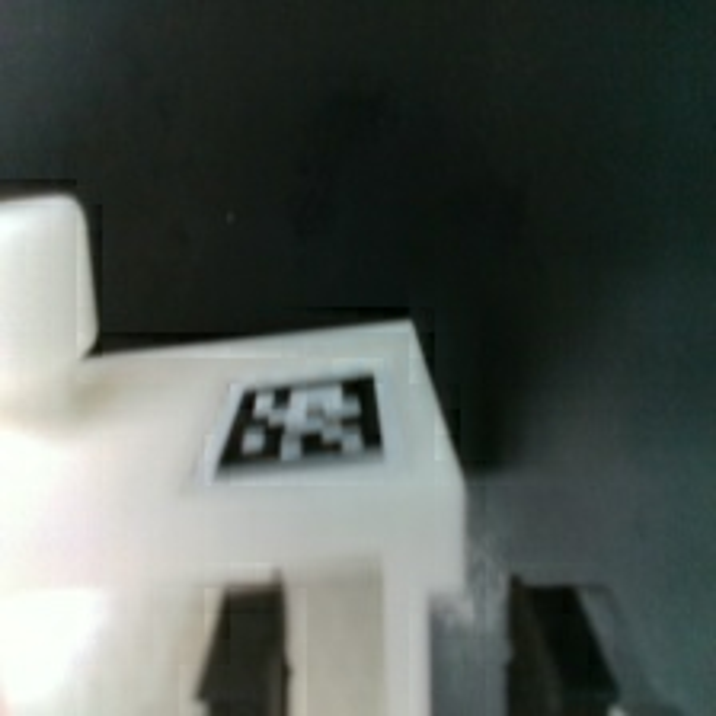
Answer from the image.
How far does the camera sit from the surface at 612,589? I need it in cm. ~10.2 cm
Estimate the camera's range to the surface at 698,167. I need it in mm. ~88 mm
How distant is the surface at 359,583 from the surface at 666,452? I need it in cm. ~6.1 cm
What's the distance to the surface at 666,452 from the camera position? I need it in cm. ~9.7 cm
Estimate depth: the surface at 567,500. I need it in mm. ~99 mm
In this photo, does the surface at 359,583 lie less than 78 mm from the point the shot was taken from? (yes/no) no
